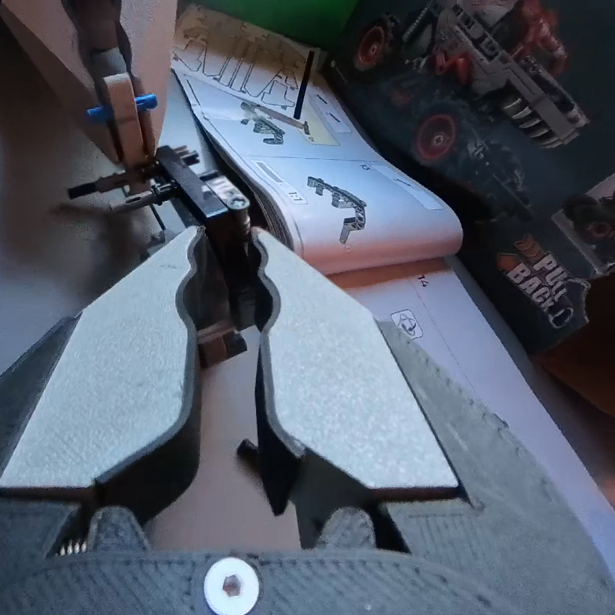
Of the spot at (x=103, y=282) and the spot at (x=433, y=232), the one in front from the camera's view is the spot at (x=103, y=282).
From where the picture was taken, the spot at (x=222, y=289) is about 6 inches away.
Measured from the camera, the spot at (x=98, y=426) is 3 inches away.
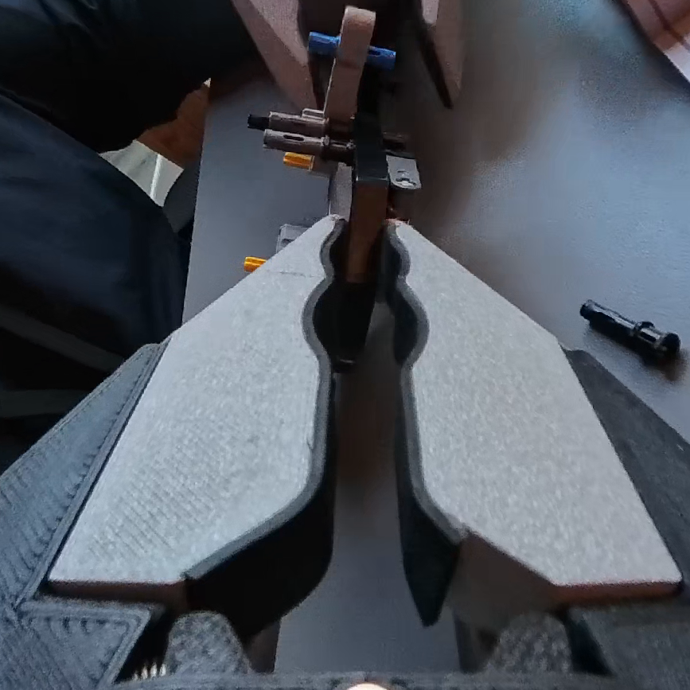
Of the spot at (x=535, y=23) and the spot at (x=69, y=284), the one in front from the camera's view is the spot at (x=535, y=23).
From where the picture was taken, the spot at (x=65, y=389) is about 14 inches away.
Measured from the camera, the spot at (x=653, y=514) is 3 inches away.
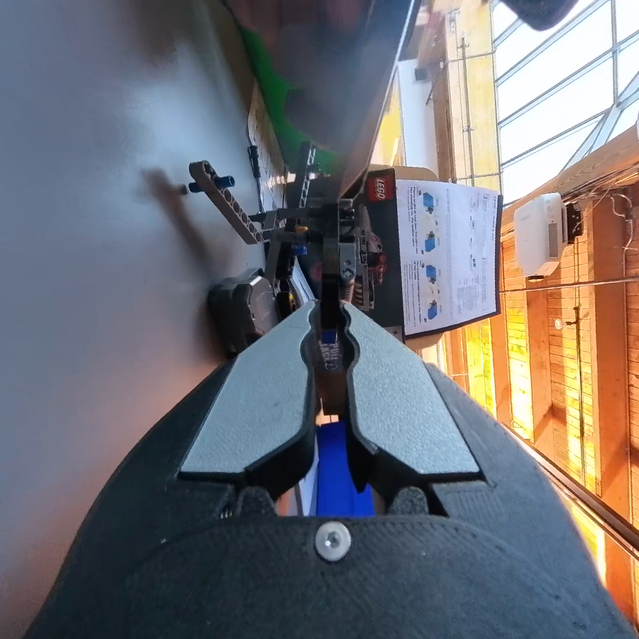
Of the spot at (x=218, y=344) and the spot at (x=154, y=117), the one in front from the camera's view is the spot at (x=154, y=117).
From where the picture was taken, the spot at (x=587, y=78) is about 162 inches away.
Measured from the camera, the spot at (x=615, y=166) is 91 inches away.
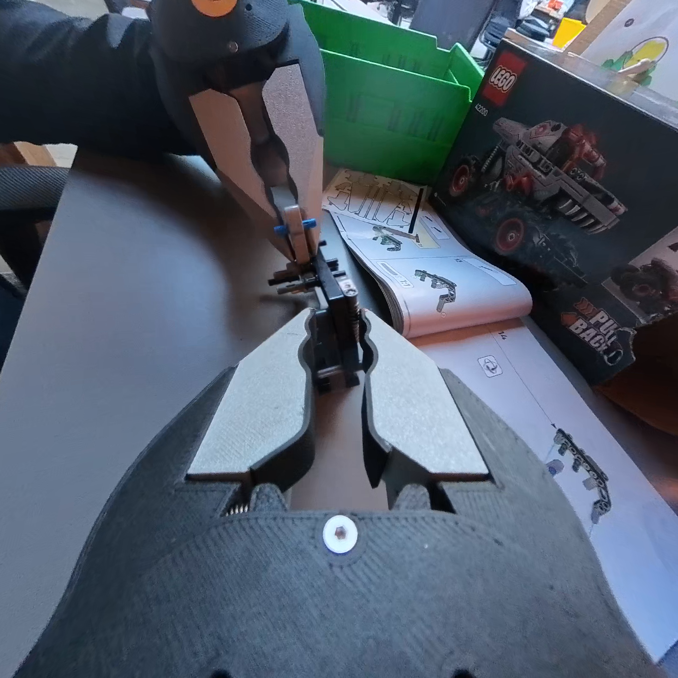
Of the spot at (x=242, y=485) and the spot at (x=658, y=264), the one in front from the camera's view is the spot at (x=242, y=485).
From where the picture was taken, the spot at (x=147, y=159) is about 11 inches away.
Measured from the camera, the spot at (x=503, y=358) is 9 inches away.
